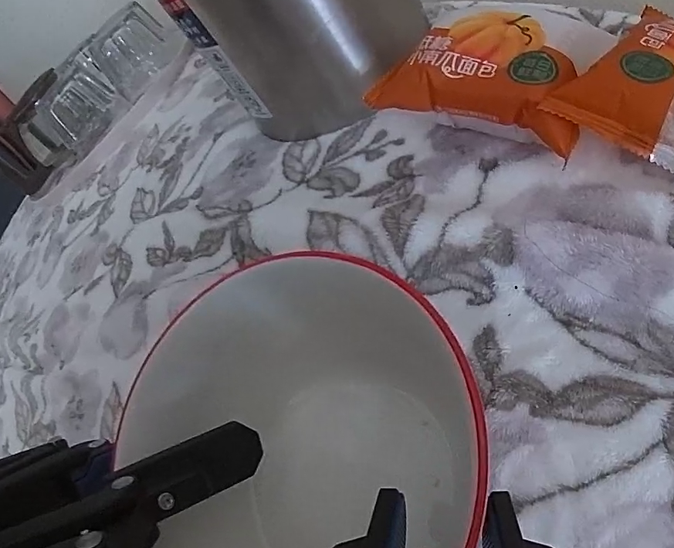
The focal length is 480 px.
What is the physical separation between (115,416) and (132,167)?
0.242m

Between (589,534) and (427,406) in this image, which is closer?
(589,534)

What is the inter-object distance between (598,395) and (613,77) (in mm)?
119

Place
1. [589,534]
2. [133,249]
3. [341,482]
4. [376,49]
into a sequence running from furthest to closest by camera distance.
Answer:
[133,249]
[376,49]
[341,482]
[589,534]

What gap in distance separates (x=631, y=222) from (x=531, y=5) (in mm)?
205

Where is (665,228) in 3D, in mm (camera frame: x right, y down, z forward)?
(114, -22, 140)

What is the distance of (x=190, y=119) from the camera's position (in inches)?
15.06

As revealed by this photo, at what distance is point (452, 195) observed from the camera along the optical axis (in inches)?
7.77

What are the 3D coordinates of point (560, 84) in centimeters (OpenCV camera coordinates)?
(8.3, -8.1, 16.6)

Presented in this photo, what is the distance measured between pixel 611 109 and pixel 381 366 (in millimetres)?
128

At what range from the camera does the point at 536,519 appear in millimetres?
118

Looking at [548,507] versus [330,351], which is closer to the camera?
[548,507]

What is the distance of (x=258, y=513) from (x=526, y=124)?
7.21 inches

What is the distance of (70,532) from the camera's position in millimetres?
90

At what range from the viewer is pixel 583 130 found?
17.8 centimetres

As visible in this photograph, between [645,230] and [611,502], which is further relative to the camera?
[645,230]

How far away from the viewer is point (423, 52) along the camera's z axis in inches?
7.87

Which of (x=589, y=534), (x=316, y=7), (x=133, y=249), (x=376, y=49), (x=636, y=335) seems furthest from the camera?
(x=133, y=249)

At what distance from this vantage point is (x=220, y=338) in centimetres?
15.1

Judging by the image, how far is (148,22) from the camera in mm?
460

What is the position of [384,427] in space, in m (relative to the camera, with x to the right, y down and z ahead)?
(0.015, 0.051, 0.152)

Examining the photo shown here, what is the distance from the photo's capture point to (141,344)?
251 mm

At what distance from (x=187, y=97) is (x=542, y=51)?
341mm
